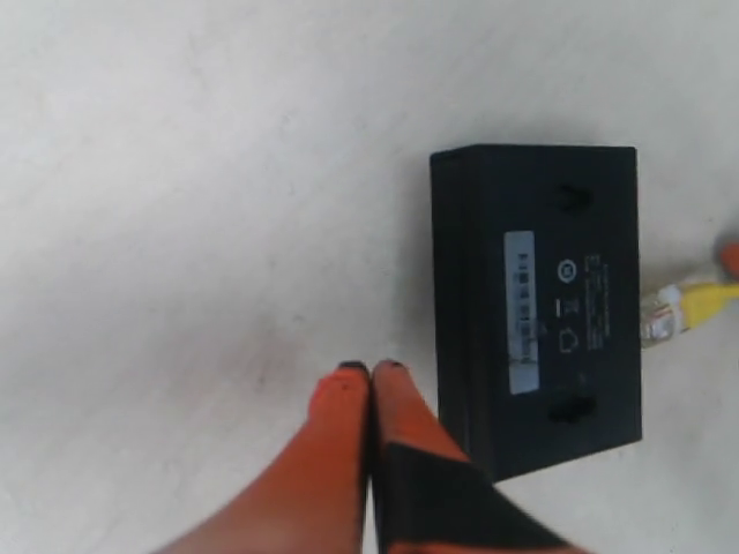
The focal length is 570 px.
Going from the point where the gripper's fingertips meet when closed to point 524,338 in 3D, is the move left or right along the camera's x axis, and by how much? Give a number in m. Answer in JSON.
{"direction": "right", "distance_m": 0.036}

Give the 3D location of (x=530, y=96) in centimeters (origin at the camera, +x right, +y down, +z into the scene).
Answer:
(4.7, -4.5, 16.5)

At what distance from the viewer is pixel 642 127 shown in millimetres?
184

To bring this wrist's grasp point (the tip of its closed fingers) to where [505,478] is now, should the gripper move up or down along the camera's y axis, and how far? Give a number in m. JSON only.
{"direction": "down", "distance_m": 0.023}

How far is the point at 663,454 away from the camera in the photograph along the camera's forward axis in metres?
0.195

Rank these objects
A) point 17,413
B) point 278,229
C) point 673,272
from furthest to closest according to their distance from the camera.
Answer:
point 673,272
point 278,229
point 17,413

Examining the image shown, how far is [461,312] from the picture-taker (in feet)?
0.467

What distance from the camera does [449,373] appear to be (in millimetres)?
148

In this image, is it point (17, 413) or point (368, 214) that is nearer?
point (17, 413)

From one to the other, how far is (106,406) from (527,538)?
9.0cm

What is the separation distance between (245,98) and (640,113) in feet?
0.419

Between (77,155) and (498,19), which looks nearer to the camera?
(77,155)

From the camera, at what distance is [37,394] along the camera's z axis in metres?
0.113

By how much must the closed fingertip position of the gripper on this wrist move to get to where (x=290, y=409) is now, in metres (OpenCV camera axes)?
(-0.020, 0.006, 0.016)

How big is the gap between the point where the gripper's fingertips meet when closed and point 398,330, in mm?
32

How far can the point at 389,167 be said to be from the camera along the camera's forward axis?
0.146 m

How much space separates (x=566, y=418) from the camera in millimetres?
144

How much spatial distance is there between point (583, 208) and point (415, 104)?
5.1 cm

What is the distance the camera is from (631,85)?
0.182m

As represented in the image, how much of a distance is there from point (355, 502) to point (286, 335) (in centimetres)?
6.9

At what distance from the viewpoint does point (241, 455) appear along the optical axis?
0.131 m

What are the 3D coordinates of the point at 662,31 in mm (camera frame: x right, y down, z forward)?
(96, -71, 186)

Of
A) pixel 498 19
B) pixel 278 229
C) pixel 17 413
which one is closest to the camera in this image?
pixel 17 413

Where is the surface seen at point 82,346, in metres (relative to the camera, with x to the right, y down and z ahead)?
(-0.058, 0.019, 0.116)

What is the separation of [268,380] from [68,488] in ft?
0.146

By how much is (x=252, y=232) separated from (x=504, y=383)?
7.0 centimetres
